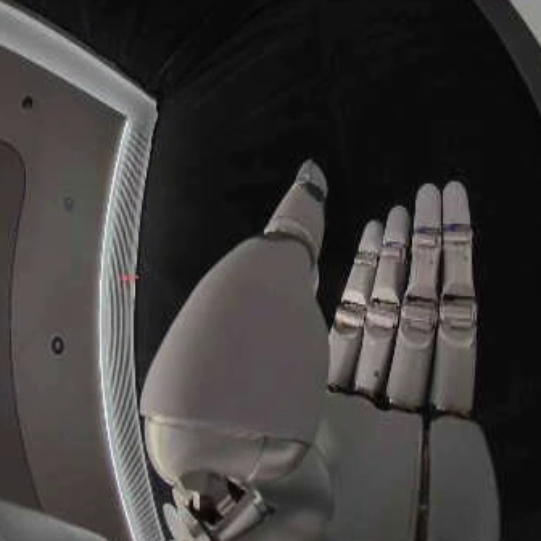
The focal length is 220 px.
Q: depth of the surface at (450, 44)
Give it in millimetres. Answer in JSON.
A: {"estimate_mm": 429}
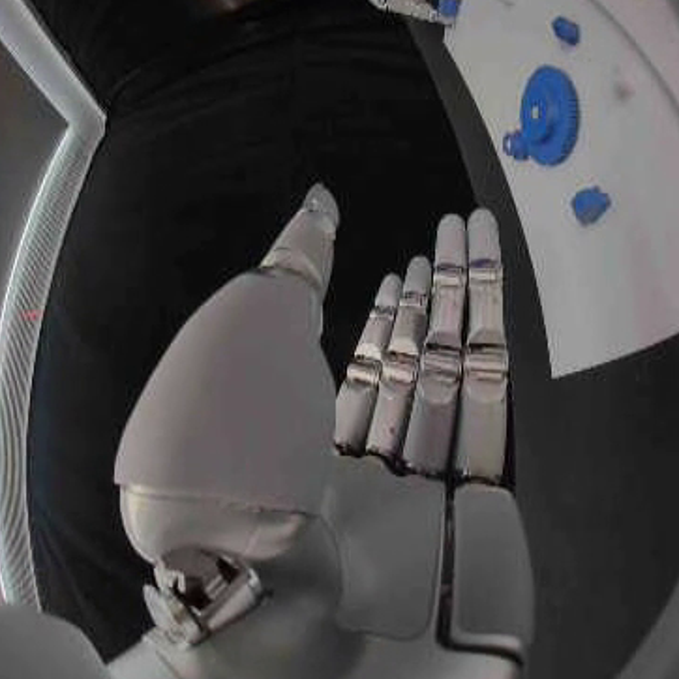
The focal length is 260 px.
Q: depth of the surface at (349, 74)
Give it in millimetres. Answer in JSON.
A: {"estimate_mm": 810}
